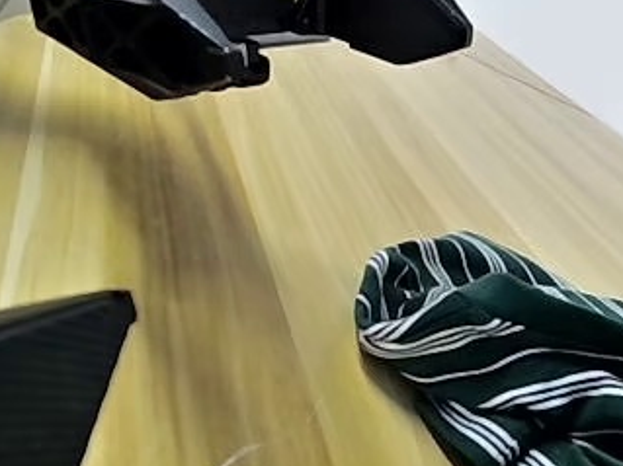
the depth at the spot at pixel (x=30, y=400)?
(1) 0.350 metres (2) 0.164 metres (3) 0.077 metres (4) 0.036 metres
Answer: 3
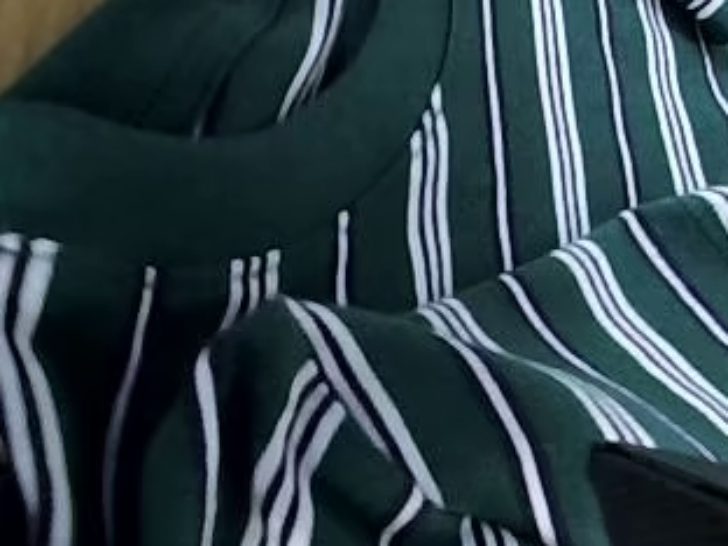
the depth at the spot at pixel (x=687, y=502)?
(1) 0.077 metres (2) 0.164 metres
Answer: 1
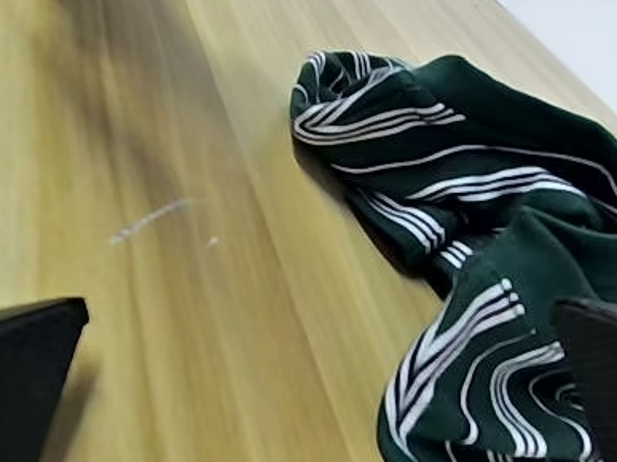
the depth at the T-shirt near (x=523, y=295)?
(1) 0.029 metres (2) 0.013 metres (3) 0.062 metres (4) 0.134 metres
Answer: 4
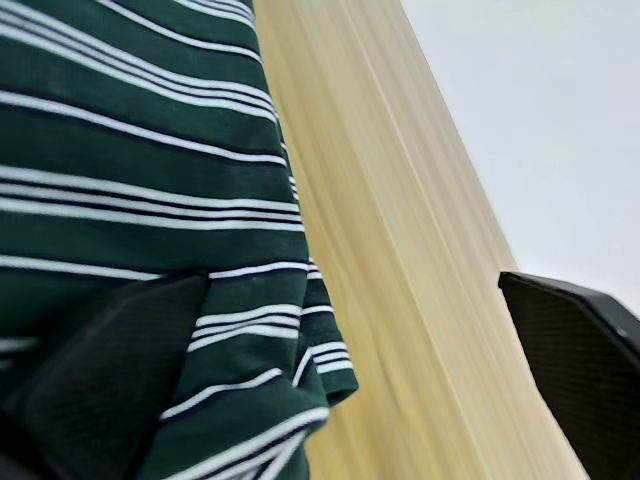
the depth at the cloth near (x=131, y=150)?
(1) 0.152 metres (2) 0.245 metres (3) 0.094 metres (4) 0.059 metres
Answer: 3
